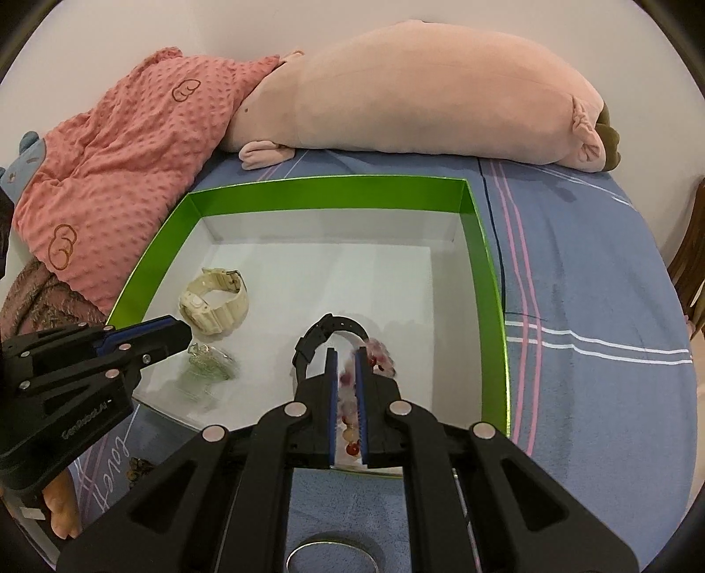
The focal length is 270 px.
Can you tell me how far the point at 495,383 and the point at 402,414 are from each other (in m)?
0.070

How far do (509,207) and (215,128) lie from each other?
1.498ft

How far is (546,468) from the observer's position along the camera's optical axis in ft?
0.393

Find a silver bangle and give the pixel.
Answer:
[331,558]

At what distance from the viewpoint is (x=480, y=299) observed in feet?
0.517

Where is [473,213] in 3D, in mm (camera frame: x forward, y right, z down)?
(174, 90, -53)

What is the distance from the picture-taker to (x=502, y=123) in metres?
0.259

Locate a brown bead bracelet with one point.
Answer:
[137,467]

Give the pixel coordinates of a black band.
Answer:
[328, 331]

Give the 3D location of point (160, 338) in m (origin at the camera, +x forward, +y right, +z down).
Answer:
(0.120, -0.102, 0.028)

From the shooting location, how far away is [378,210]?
0.230 m

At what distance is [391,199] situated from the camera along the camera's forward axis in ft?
0.721

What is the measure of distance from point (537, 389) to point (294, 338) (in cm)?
19.6

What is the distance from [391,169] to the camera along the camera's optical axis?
337 mm

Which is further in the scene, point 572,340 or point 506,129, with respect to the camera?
point 506,129

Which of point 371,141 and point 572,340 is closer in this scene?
point 572,340

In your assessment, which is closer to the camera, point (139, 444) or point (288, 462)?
point (288, 462)

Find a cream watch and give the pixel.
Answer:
(214, 304)

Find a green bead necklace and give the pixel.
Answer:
(207, 368)

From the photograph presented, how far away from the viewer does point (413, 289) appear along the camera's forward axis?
0.733ft

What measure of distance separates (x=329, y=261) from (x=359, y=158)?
0.197 m

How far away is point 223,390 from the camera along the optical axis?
7.45 inches
